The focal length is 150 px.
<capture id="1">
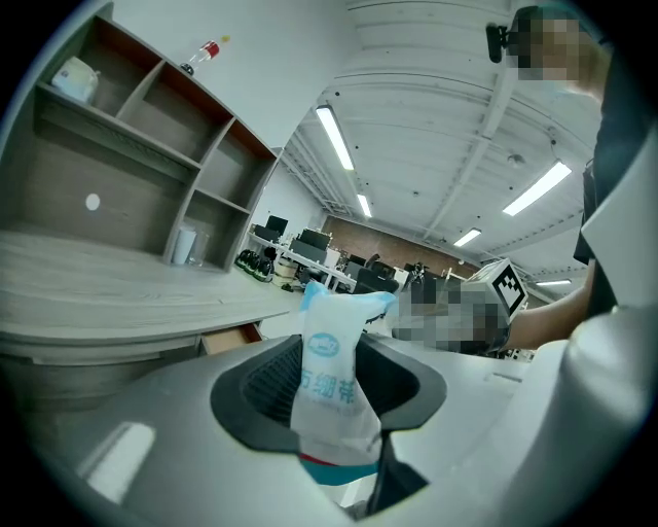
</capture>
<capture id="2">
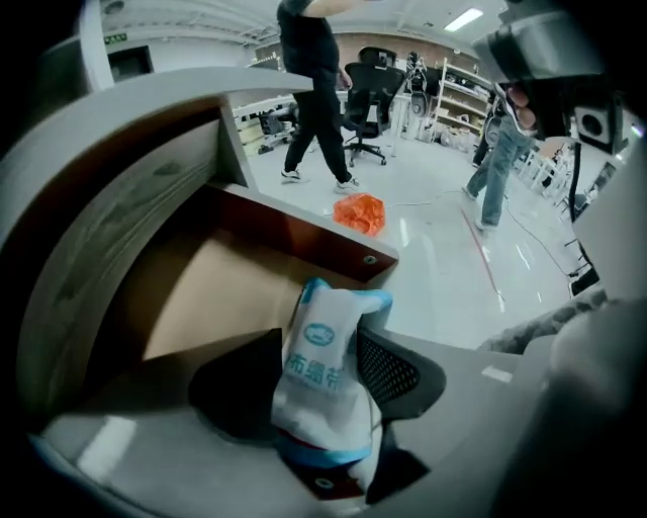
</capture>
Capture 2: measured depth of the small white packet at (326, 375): 0.08m
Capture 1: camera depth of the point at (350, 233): 5.23m
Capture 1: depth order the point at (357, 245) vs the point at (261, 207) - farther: the point at (357, 245)
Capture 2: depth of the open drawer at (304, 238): 0.13m
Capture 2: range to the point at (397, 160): 1.64m
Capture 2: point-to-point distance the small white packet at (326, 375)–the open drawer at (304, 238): 0.11m
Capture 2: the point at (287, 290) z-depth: 0.14m
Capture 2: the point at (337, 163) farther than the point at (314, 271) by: 0.88m
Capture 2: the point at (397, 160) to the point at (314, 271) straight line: 2.15m
